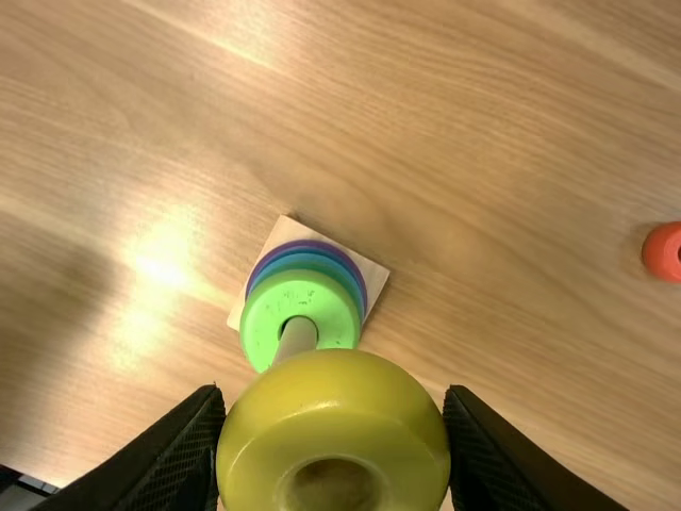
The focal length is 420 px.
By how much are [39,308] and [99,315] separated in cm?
4.3

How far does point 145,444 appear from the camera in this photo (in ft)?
0.212

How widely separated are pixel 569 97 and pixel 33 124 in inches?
14.92

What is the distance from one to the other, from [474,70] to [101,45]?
26.0 centimetres

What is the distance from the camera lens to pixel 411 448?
0.256ft

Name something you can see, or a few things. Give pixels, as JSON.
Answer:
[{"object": "yellow ring", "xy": [331, 409]}]

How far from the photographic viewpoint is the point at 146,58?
0.283 meters

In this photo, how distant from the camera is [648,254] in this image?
293 mm

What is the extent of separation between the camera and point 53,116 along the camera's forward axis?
0.284 meters

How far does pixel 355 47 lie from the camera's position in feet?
0.939

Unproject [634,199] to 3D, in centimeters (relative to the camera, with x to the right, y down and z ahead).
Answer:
(22.1, -4.2, 30.0)

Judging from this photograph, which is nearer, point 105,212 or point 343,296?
point 343,296

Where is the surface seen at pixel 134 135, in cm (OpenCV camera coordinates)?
(-13.9, -8.5, 28.6)

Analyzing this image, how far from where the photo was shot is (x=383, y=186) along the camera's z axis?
0.965 ft

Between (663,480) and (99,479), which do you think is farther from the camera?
(663,480)

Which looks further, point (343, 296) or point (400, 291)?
point (400, 291)

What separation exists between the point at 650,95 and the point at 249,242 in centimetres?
30.7

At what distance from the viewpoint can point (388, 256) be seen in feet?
0.977
